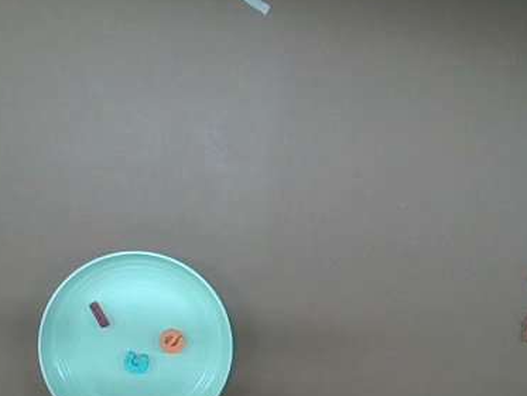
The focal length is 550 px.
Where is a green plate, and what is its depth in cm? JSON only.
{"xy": [150, 293], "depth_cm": 57.6}
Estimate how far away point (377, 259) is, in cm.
58.5
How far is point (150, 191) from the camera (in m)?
0.572
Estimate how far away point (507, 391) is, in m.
0.603
